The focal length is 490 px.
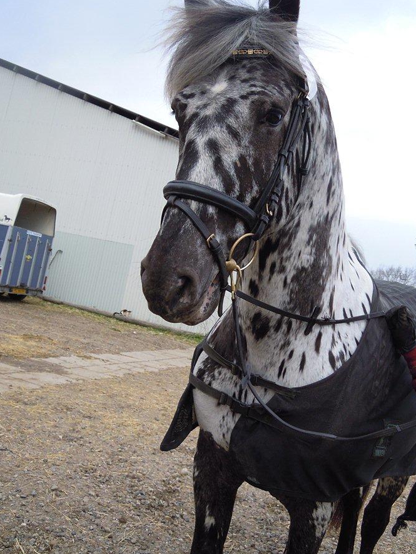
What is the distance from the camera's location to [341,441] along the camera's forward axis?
187cm

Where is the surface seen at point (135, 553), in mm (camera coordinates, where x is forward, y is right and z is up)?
(3007, -433, -1650)

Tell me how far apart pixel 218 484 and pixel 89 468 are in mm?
2239

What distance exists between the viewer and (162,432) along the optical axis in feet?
17.4

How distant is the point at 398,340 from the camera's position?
2085 mm

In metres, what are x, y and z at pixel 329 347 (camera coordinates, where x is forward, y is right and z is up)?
(1.97, 0.49, -0.28)

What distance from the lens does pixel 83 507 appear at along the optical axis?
3.39 m

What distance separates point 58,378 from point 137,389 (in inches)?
43.4

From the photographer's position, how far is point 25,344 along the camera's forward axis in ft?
28.0

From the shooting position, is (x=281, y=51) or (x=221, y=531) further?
(x=221, y=531)

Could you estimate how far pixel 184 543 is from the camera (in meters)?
3.24

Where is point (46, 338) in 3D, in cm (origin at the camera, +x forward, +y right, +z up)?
(948, -309, -117)

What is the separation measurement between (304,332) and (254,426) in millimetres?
410

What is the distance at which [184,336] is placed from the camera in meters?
14.6

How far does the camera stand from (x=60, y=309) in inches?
592

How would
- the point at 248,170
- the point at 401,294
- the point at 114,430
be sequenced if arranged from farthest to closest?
the point at 114,430 > the point at 401,294 > the point at 248,170

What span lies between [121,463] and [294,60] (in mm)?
3600

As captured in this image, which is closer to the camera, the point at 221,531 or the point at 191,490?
the point at 221,531

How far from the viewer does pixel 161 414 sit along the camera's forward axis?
5.98 meters

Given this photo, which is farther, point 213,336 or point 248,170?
point 213,336

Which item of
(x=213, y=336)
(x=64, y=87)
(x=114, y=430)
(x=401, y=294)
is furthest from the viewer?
(x=64, y=87)

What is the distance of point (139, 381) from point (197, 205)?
648 centimetres

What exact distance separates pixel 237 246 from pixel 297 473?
2.95ft
